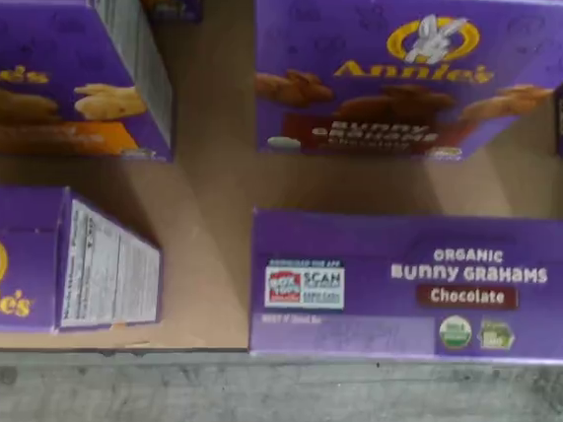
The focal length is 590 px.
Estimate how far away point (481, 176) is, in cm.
39.9
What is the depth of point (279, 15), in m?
0.22
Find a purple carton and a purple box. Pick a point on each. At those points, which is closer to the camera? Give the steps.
Purple carton: at (398, 64), depth: about 25.2 cm
Purple box: at (35, 261), depth: about 18.7 cm
Comparison: 18.7 < 25.2
Closer to the camera: purple box
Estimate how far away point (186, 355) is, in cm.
44.6
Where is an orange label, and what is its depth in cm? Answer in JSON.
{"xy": [90, 138], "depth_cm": 34.3}
